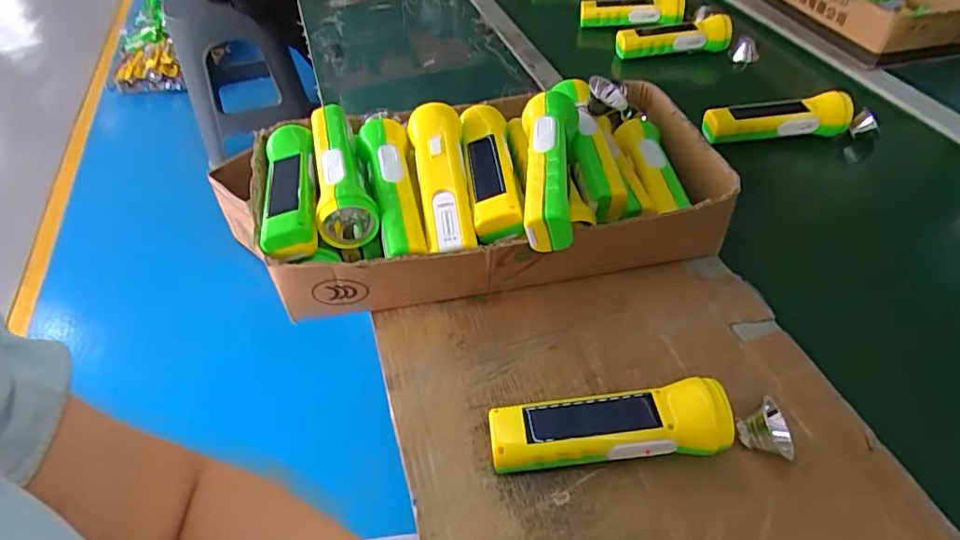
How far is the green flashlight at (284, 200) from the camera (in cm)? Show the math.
Endpoints: (288, 124), (288, 261)
Physical span: about 12.5 cm
Apparent span = 261 - 124 = 137 px
Focal length: about 550 px
Depth = focal length * physical span / apparent span = 550 * 12.5 / 137 = 50.2 cm
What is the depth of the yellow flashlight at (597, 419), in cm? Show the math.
Endpoints: (489, 436), (734, 415)
Physical span: about 17.5 cm
Apparent span = sqrt((734 - 489)^2 + (436 - 415)^2) = 246 px
Depth = focal length * physical span / apparent span = 550 * 17.5 / 246 = 39.1 cm
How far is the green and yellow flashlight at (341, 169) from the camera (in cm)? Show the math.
Endpoints: (335, 104), (350, 249)
Physical span: about 13.7 cm
Apparent span = sqrt((350 - 335)^2 + (249 - 104)^2) = 146 px
Depth = focal length * physical span / apparent span = 550 * 13.7 / 146 = 51.6 cm
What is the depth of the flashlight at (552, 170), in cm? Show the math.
Endpoints: (549, 90), (549, 252)
Physical span: about 14.4 cm
Apparent span = 252 - 90 = 162 px
Depth = focal length * physical span / apparent span = 550 * 14.4 / 162 = 48.9 cm
